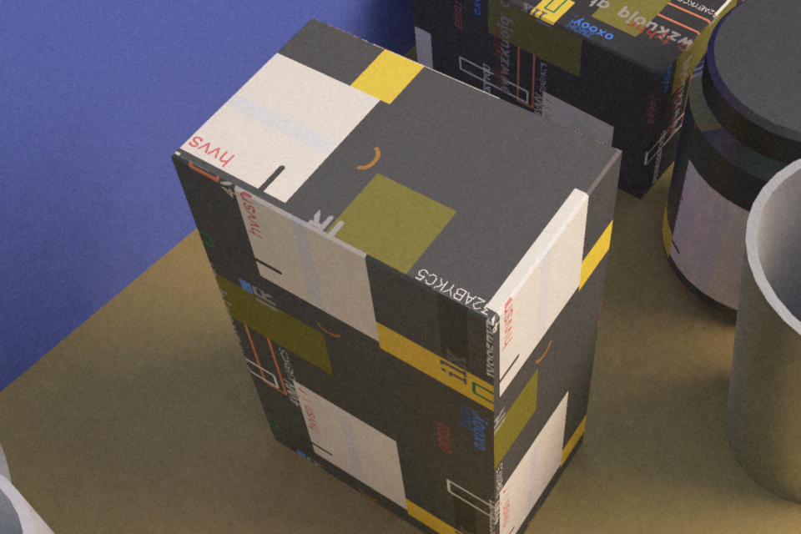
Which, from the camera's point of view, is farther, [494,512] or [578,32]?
[578,32]

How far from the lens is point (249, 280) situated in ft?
0.991

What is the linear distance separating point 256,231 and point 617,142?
20.5cm

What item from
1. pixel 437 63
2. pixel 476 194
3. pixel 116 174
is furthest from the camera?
pixel 437 63

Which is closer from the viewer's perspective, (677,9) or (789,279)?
(789,279)

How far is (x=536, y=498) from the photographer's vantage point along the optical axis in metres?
0.362

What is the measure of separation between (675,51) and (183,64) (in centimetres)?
18.0

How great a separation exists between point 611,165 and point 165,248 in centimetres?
24.1

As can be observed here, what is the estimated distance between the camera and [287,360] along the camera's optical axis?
330 mm

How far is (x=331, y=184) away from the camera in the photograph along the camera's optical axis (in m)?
0.263

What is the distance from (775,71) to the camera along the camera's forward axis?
0.347 metres

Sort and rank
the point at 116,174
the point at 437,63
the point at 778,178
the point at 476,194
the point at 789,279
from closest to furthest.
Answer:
the point at 476,194 < the point at 778,178 < the point at 789,279 < the point at 116,174 < the point at 437,63

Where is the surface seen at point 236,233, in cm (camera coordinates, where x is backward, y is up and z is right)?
(-28.3, 0.9, -4.3)

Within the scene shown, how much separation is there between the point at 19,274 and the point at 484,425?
20.1cm

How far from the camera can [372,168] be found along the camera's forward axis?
0.869 ft

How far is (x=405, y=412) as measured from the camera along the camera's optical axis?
0.304m

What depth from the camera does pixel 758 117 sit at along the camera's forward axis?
1.106ft

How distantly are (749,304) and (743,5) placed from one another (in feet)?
0.375

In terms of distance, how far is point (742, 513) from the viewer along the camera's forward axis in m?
0.370

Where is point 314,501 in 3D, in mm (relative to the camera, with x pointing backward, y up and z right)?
(-384, -82, -30)

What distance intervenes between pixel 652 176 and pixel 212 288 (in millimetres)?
185

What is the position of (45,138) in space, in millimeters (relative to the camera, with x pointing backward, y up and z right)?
(-370, 44, -120)

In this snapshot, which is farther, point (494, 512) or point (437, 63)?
point (437, 63)
